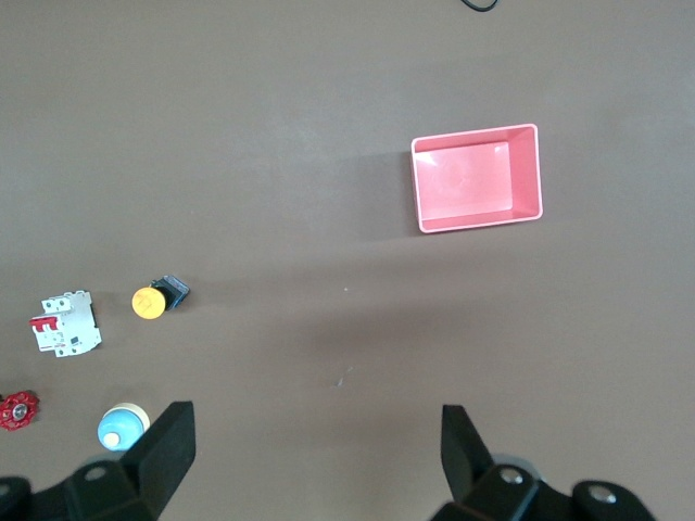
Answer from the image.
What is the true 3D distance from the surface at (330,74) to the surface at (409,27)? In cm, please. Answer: 11.4 centimeters
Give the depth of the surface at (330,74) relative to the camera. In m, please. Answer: 0.530 meters
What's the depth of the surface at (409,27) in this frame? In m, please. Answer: 0.521 meters
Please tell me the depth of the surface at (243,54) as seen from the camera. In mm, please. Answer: 527 millimeters
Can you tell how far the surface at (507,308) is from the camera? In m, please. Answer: 0.575 meters
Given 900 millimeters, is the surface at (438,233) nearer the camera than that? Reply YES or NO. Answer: YES
